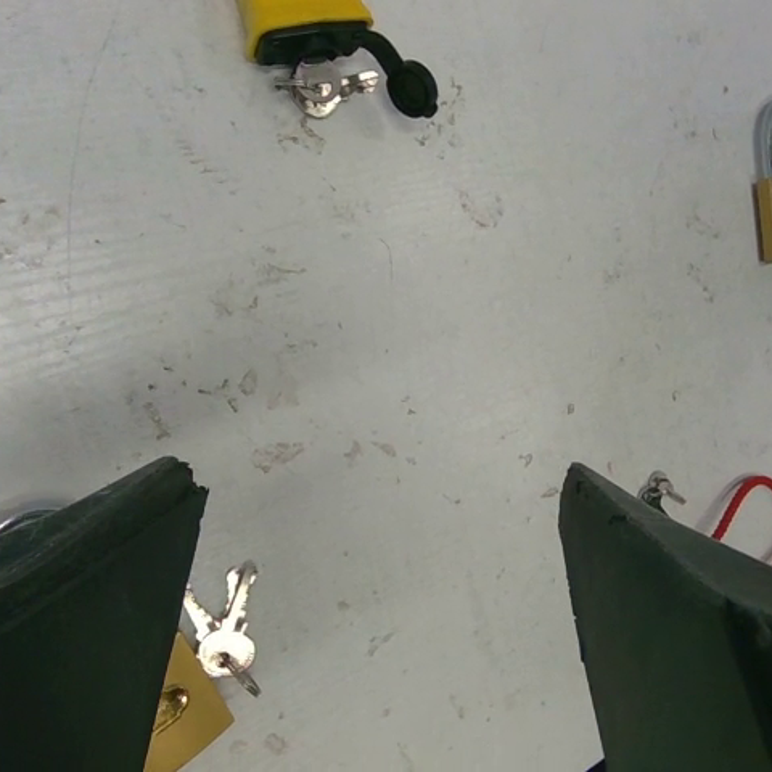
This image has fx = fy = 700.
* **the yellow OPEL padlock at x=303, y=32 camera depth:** 26.4cm
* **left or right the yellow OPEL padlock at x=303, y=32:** left
